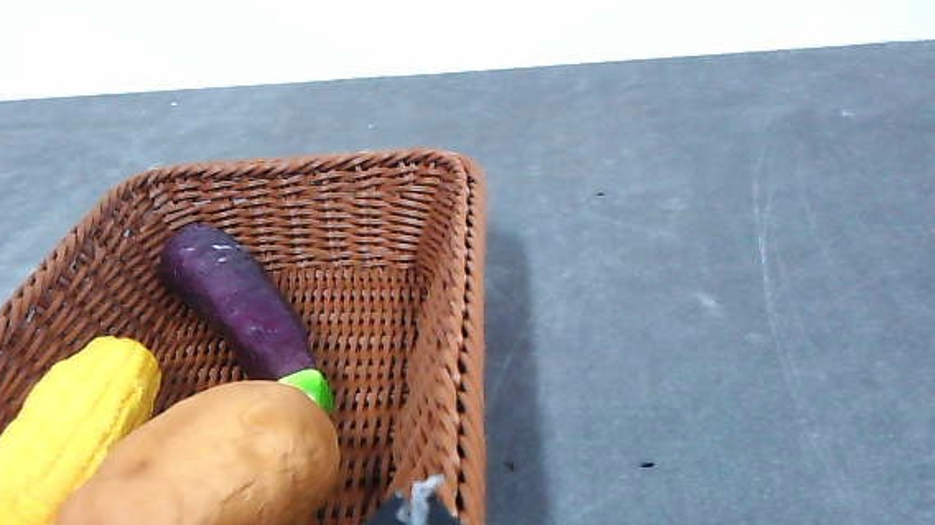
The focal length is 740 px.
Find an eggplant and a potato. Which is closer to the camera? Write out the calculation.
Eggplant: pixel (237, 303), depth ≈ 31.2 cm
Potato: pixel (196, 492), depth ≈ 20.6 cm
Comparison: 20.6 < 31.2
Closer to the camera: potato
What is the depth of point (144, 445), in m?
0.217
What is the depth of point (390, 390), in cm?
32.0
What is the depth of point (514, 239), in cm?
43.8
